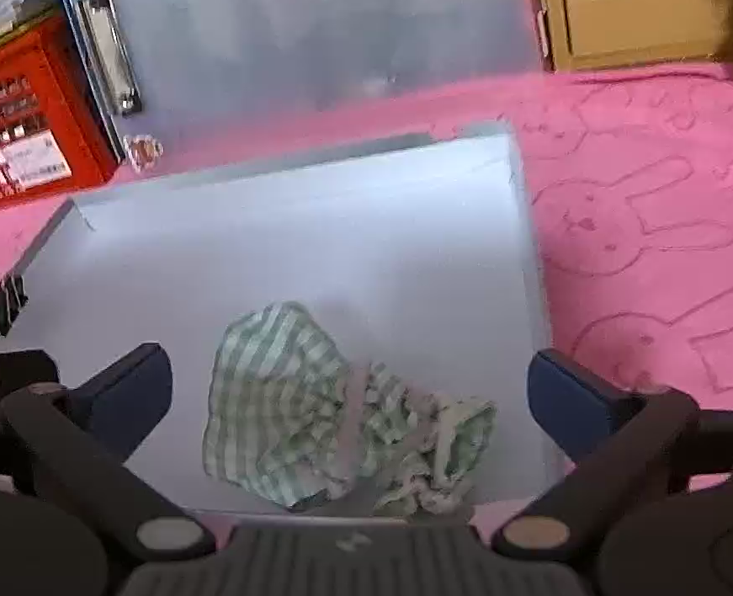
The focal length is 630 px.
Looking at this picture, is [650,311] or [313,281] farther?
[313,281]

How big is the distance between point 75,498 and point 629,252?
277mm

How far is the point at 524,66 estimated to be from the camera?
0.413m

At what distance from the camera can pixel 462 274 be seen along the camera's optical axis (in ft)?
0.983

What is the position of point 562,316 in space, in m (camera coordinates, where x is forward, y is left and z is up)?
(0.271, -0.087, -0.010)

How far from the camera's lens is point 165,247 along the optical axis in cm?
37.7

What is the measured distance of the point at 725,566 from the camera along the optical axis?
5.1 cm

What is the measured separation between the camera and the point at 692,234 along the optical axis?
0.926 feet

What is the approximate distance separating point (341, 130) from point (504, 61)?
0.127 metres

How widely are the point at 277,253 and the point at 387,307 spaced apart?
0.272 feet

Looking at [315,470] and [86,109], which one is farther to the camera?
[86,109]

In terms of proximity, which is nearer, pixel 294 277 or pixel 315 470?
pixel 315 470

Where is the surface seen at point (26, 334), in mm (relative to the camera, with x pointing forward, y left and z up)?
(335, 201, -28)

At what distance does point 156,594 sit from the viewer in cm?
5.0

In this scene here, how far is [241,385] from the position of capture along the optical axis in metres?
0.193

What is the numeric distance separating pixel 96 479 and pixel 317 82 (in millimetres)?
408

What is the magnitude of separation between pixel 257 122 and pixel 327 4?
0.339 ft

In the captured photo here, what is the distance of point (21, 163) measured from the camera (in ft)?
1.588

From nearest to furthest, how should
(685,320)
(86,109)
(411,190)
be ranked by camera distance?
(685,320), (411,190), (86,109)

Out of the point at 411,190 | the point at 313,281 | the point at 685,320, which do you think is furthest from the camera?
the point at 411,190

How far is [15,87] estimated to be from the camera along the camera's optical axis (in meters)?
0.436

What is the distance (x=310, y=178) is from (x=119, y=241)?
0.139 meters

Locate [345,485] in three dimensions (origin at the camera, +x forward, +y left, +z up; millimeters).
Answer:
(194, 6, -60)
